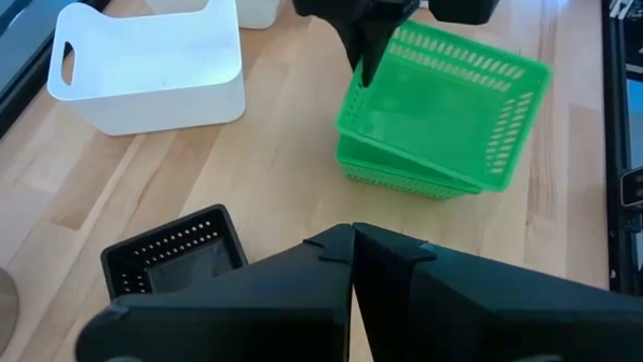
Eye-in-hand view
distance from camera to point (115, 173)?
It's about 39.7 centimetres away.
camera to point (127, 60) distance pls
It's about 46.3 centimetres away.
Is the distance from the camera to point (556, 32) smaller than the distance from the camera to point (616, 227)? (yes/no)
no
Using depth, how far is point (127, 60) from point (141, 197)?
They're about 20.4 centimetres apart.
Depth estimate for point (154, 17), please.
It's about 43.9 centimetres away.
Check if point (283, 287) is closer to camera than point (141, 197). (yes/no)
yes
